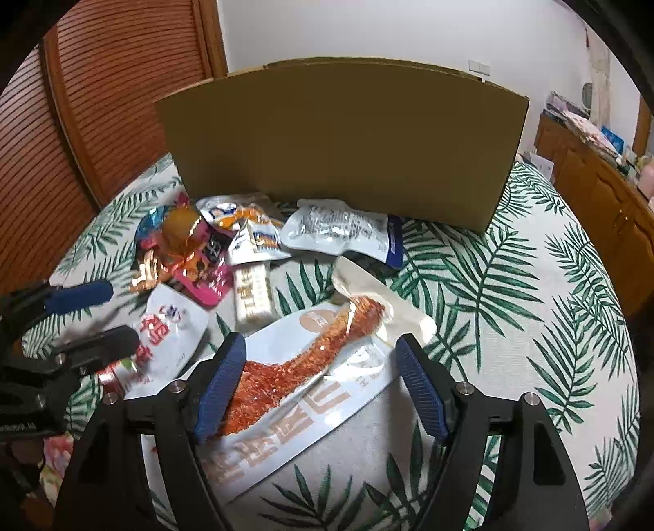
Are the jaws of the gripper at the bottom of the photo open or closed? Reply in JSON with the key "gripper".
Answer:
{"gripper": "open"}
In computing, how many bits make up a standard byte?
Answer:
Eight bits
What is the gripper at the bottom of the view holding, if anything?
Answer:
Nothing
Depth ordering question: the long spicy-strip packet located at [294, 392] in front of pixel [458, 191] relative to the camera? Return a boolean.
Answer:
True
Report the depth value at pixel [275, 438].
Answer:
9.7 cm.
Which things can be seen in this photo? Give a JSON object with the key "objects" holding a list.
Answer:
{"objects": ["cardboard box", "snack packets", "leaf-patterned cloth", "black gripper jaws with blue pads", "wooden cabinet", "white wall"]}
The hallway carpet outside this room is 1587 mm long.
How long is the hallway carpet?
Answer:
The hallway carpet is 1587 mm long.
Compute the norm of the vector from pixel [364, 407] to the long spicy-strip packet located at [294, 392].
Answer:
3.6 cm.
